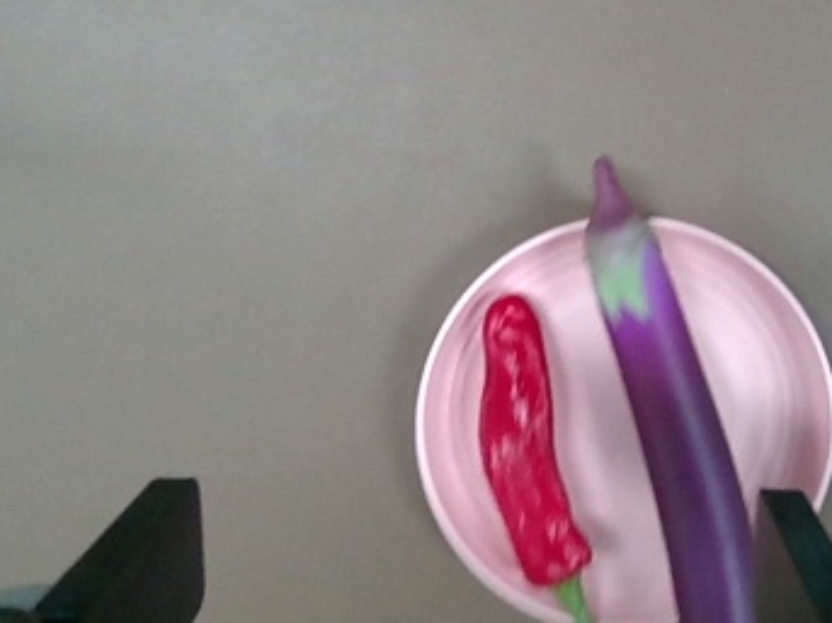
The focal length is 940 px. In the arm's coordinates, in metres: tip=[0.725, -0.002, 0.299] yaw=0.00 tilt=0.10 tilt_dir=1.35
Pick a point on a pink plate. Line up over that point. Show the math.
Pink plate: pixel (760, 347)
Spot straight below the gripper: (505, 328)
Offset right in the image ≈ 0.124 m
Offset up in the image ≈ -0.014 m
Image right, in the arm's axes = (cos(yaw), sin(yaw)) = (cos(0.00), sin(0.00)) = (1.000, 0.000)
Image up, in the arm's axes = (-sin(yaw), cos(yaw)) = (0.000, 1.000)
Move = offset right × image right + offset up × image up = 0.124 × (1.000, 0.000) + (-0.014) × (0.000, 1.000) = (0.124, -0.014) m
New position = tip + move = (0.725, -0.002) + (0.124, -0.014) = (0.849, -0.016) m
Length of the move = √(0.124² + (-0.014)²) = 0.125 m
Lined up before the move (within 0.02 m)? 0.125 ≥ 0.02, so no
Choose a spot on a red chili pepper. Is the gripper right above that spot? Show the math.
Red chili pepper: pixel (517, 444)
Spot straight below the gripper: (505, 328)
Offset right in the image ≈ 0.005 m
Offset up in the image ≈ -0.054 m
Image right, in the arm's axes = (cos(yaw), sin(yaw)) = (cos(0.00), sin(0.00)) = (1.000, 0.000)
Image up, in the arm's axes = (-sin(yaw), cos(yaw)) = (0.000, 1.000)
Move = offset right × image right + offset up × image up = 0.005 × (1.000, 0.000) + (-0.054) × (0.000, 1.000) = (0.005, -0.054) m
New position = tip + move = (0.725, -0.002) + (0.005, -0.054) = (0.730, -0.056) m
Length of the move = √(0.005² + (-0.054)²) = 0.054 m
Lined up (within 0.02 m)? 0.054 ≥ 0.02, so no
